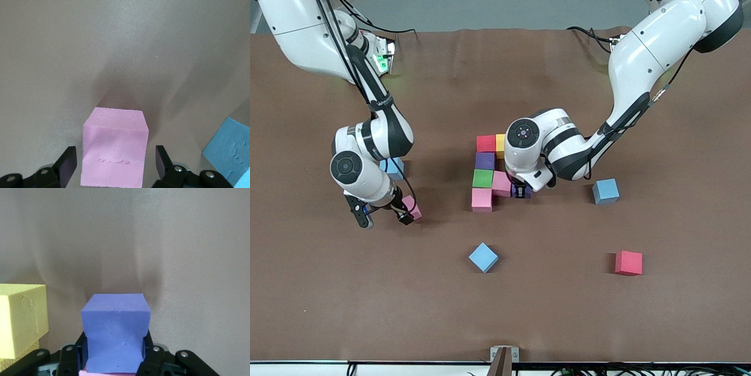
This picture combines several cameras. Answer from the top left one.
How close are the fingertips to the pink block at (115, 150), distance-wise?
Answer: Approximately 2.5cm
